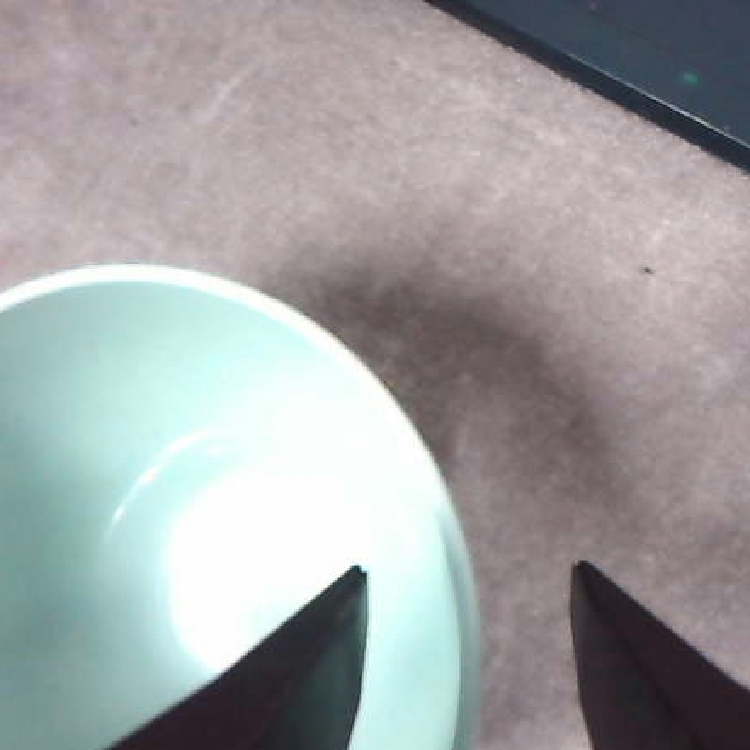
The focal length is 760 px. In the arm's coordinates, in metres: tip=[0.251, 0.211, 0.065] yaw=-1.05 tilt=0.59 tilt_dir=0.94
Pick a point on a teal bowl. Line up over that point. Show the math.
Teal bowl: pixel (155, 458)
Where the gripper would land: (471, 589)
Gap right in the image: about -0.077 m
Gap up in the image: about 0.025 m
Image right, in the arm's axes = (cos(yaw), sin(yaw)) = (cos(-1.05), sin(-1.05)) = (0.498, -0.867)
Image up, in the arm's axes = (-sin(yaw), cos(yaw)) = (0.867, 0.498)
Move = gap right * image right + gap up * image up = -0.077 * (0.498, -0.867) + 0.025 * (0.867, 0.498) = (-0.017, 0.079) m
Goal = tip + move = (0.251, 0.211) + (-0.017, 0.079) = (0.234, 0.290) m
Distance to move = sqrt((-0.017)^2 + 0.079^2) = 0.081 m
Lined up before moving (within 0.02 m)? 0.081 >= 0.02, so no
